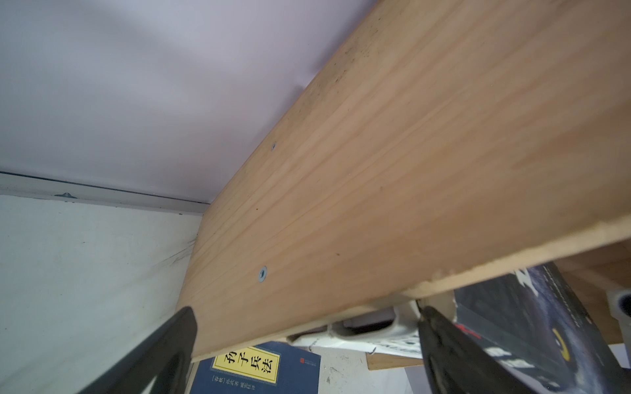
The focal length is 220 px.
Pixel (63, 262) further away than pixel (322, 274)? (Y/N)
Answer:
Y
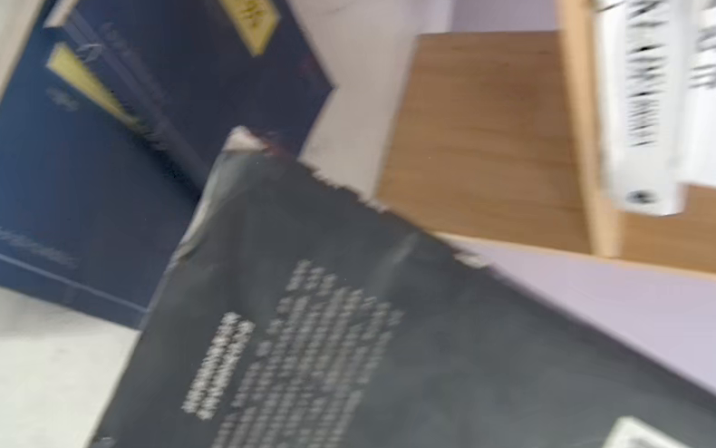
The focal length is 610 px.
Pixel (260, 193) further away than pixel (430, 100)? (Y/N)
Answer:
N
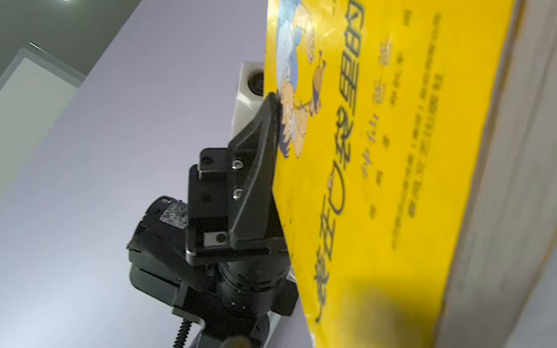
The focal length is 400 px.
Pixel (290, 139) further away than pixel (414, 81)? (Y/N)
Answer:
Y
